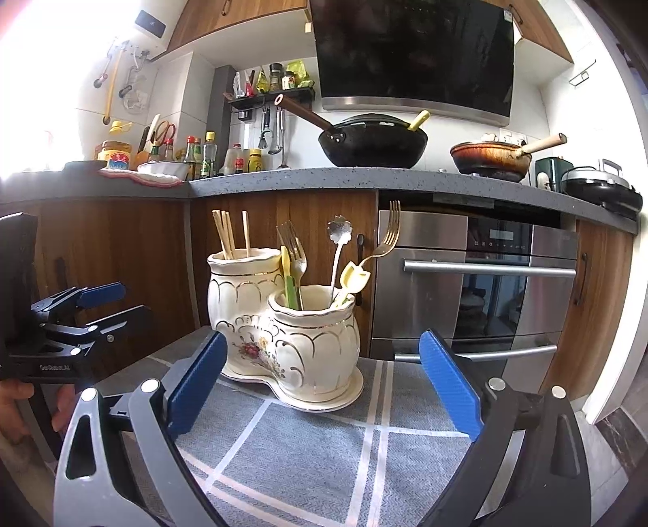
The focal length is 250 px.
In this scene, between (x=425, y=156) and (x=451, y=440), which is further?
(x=425, y=156)

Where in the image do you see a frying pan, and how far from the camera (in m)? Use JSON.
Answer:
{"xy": [490, 158], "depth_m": 0.594}

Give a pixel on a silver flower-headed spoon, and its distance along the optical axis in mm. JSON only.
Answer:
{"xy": [338, 243], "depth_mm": 243}

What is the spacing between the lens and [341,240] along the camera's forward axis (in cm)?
24.1

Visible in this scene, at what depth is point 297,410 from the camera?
0.751ft

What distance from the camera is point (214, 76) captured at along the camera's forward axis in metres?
0.941

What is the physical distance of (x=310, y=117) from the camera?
1.831 ft

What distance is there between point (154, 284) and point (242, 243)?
23.4cm

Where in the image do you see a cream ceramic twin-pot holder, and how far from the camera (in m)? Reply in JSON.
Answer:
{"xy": [242, 300], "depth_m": 0.231}

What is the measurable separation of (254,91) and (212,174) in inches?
17.94

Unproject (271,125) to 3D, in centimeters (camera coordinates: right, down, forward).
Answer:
(-22.4, -63.8, 99.5)

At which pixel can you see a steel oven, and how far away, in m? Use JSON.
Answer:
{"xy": [486, 283], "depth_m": 0.479}

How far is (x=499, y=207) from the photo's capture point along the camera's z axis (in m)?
0.511

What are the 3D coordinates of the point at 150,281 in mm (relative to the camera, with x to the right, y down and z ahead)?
(-380, 36, 462)

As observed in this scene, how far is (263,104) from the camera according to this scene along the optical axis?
954mm

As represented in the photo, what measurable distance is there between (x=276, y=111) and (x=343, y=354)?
1.115 m

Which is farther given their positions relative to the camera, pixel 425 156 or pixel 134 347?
pixel 425 156

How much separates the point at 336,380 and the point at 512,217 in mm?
569

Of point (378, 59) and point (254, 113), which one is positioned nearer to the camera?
point (378, 59)

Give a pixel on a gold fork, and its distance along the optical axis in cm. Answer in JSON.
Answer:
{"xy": [388, 235], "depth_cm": 24.0}

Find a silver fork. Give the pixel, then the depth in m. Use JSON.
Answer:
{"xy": [293, 251], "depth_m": 0.267}

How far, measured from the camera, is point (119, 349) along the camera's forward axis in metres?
0.356

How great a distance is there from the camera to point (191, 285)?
0.612m
